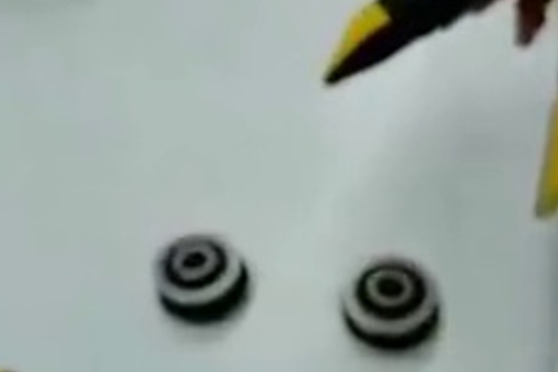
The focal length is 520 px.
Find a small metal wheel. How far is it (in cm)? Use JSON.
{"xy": [199, 272], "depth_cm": 22.6}
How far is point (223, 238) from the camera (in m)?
0.246
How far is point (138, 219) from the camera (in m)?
0.284
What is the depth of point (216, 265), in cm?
23.1
